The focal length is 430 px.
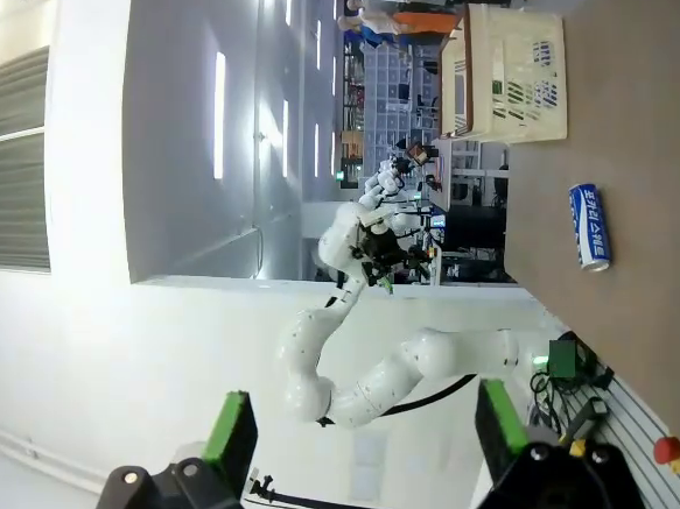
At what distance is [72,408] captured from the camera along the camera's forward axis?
6.092ft

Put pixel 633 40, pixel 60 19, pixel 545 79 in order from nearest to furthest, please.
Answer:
pixel 633 40 → pixel 545 79 → pixel 60 19

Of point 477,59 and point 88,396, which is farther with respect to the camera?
point 88,396

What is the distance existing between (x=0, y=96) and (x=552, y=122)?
110.38 inches

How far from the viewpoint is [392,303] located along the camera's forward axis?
4.772ft

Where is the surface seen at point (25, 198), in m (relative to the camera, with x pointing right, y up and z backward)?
(-1.734, 0.321, -1.879)

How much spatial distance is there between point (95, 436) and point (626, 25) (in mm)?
2559

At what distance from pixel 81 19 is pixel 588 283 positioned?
240.0 centimetres

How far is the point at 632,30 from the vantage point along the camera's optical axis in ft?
1.385

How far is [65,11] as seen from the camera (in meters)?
1.670

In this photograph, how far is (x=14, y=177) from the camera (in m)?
1.878

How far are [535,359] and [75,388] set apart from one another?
6.936 feet

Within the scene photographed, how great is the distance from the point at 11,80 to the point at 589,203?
2.824m

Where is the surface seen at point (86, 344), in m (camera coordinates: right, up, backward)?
(-1.234, -0.436, -1.788)

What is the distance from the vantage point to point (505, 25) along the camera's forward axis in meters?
0.613

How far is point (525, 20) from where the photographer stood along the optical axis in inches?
23.90

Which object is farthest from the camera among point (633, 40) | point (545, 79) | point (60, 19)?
point (60, 19)

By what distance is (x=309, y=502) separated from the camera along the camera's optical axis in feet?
2.075

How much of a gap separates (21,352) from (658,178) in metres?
2.740

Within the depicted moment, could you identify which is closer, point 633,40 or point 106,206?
point 633,40

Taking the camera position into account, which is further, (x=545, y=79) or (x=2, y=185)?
(x=2, y=185)

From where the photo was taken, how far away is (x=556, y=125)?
0.651 m

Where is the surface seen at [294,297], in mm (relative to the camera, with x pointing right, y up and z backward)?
(-167, -159, -1548)
